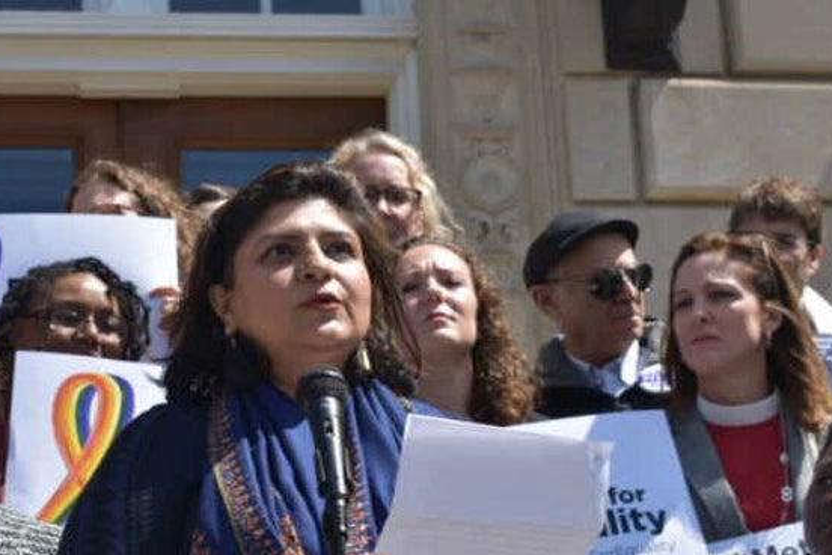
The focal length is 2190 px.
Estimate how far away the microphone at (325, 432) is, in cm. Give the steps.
Edge pixels: (317, 369), (349, 497)
Real span parallel to the image plane ≈ 18.7 cm
Apparent span = √((349 - 317)² + (497 - 369)²) = 132 px
Distance = focal length × real span / apparent span = 2190 × 18.7 / 132 = 310.2 cm
